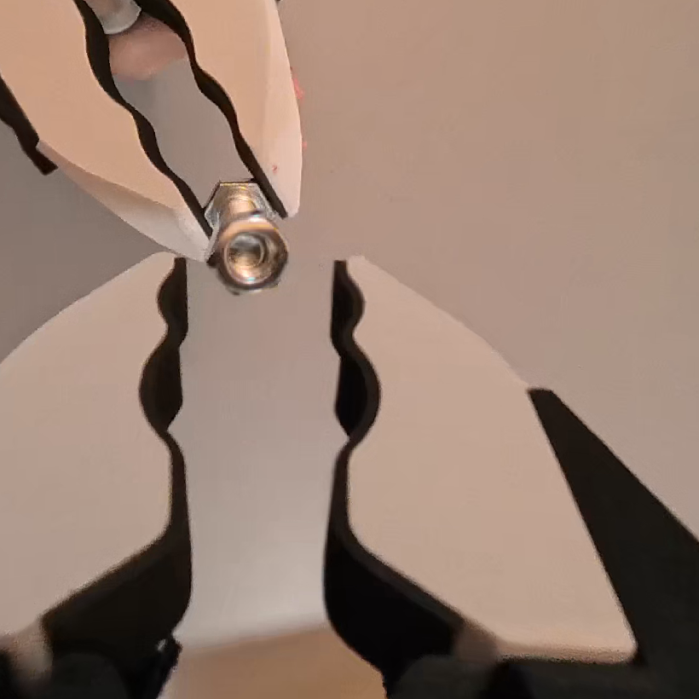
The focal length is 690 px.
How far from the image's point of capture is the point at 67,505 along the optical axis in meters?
0.074

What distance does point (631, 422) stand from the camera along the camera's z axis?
414 mm

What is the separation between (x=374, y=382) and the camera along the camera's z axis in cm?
9.8

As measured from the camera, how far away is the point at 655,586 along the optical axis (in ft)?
0.249

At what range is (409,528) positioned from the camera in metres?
0.078

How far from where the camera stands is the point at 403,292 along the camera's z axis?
11.8 centimetres
